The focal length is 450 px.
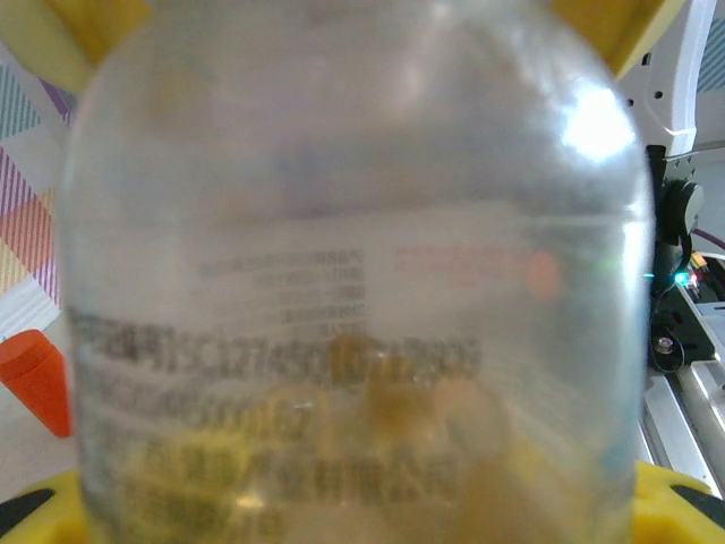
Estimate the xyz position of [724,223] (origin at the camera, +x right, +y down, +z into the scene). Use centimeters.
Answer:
(41.0, -5.5, 49.0)

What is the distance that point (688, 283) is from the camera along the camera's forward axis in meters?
0.43

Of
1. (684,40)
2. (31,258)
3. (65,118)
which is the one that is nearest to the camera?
(684,40)

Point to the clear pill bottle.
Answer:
[356,285]

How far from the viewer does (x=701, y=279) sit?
16.70 inches

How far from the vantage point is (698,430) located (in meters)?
0.31

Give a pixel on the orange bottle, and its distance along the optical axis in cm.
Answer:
(33,381), 42.5 cm

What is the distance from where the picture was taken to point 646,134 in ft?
1.07

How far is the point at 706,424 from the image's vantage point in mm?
310

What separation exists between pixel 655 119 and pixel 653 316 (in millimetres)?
167

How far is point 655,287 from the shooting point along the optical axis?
39.5cm

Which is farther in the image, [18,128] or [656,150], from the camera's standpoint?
[18,128]

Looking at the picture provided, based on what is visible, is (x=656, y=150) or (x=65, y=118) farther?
(x=65, y=118)

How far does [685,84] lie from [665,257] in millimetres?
141

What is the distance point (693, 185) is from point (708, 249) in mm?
174

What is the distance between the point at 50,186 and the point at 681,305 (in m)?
0.87

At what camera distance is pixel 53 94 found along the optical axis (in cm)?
74.1

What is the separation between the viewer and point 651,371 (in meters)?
0.35

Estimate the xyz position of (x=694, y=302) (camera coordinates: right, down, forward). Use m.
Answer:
(0.315, 0.026, 0.410)
